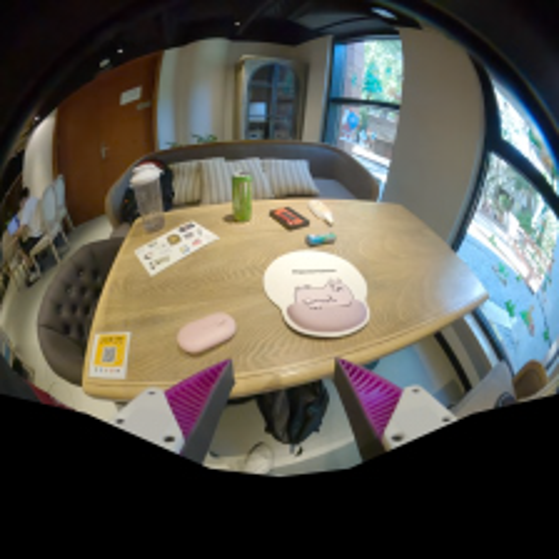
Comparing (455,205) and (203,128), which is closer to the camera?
(455,205)

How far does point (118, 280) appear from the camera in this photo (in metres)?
0.432

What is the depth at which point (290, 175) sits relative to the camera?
1.364 metres

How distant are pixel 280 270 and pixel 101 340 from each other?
425 millimetres

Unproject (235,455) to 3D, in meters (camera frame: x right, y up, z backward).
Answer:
(-0.180, -0.720, -0.651)

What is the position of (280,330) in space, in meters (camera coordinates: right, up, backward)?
(0.001, -0.090, -0.374)

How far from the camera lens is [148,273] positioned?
459 millimetres

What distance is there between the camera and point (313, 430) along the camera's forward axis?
2.349 feet

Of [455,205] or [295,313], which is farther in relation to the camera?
[455,205]

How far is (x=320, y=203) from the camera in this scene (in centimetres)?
74.0

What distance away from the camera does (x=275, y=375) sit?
1.028 ft

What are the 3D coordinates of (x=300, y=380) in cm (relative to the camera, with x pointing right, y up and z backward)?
(3.3, -16.0, -31.8)

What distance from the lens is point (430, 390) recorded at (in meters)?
0.866

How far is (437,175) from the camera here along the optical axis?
94.8 centimetres

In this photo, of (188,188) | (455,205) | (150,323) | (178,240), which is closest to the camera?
(150,323)

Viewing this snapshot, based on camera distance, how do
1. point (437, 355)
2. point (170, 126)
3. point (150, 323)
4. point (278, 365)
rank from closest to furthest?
point (278, 365) < point (150, 323) < point (437, 355) < point (170, 126)

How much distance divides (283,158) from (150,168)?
1.279m

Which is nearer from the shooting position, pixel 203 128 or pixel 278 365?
pixel 278 365

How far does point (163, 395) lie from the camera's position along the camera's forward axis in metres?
0.092

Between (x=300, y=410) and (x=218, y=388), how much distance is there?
2.412ft

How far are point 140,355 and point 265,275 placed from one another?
30.2 cm

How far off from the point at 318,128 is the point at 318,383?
2635mm

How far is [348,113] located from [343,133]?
27.1 cm
